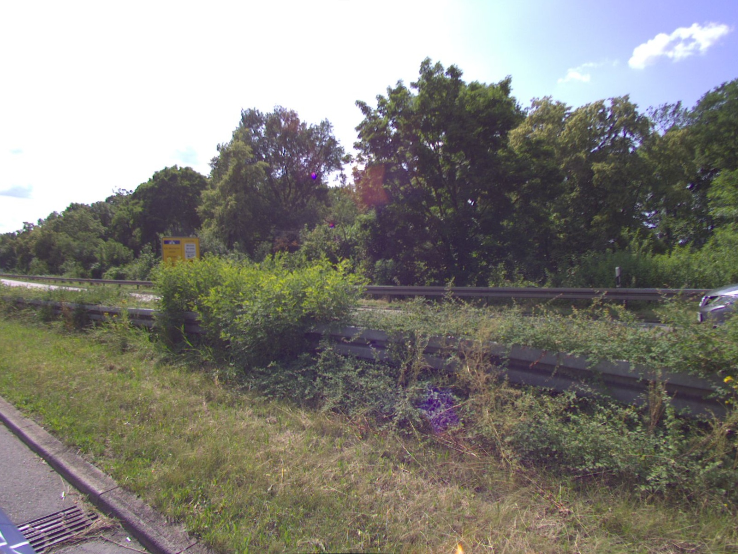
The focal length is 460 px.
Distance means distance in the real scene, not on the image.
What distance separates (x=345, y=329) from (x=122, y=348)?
4.71 metres

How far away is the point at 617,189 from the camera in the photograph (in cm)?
3254

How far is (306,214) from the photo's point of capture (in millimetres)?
41134

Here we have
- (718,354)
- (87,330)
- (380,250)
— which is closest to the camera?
(718,354)

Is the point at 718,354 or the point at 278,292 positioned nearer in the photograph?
the point at 718,354

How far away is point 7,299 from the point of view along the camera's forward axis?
1337cm

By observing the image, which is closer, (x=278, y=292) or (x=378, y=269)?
(x=278, y=292)

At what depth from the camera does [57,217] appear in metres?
76.5

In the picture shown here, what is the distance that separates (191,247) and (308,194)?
19066mm

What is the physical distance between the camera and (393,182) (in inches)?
828

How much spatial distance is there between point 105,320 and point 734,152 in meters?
40.5

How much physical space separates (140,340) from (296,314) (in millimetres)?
3686

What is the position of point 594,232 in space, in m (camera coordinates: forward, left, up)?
(31.76, -15.16, 2.91)

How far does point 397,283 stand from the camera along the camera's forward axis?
19.2 meters

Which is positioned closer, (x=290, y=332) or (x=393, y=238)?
(x=290, y=332)

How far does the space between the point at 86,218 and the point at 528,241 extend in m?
80.9

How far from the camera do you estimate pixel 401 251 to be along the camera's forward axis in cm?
2063

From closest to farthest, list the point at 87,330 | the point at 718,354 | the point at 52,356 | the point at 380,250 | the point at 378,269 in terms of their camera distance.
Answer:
the point at 718,354 → the point at 52,356 → the point at 87,330 → the point at 378,269 → the point at 380,250

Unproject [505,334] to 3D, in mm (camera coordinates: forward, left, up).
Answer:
(3543, -1029, -421)

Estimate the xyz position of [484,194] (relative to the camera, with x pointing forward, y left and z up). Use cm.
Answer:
(1882, -465, 322)

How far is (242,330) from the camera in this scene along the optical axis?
5.41 meters

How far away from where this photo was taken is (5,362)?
23.5ft

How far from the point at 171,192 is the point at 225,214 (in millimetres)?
37857
